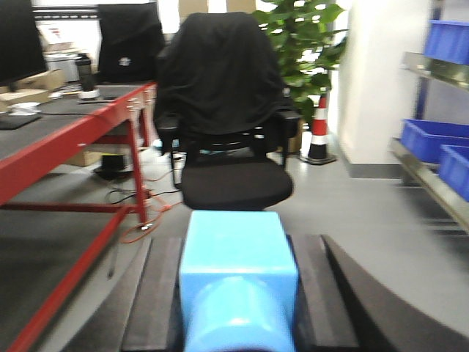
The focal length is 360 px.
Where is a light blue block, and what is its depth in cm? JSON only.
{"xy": [238, 273], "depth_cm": 8.7}
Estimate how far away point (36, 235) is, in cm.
199.9
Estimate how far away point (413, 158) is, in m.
2.006
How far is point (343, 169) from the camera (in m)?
2.673
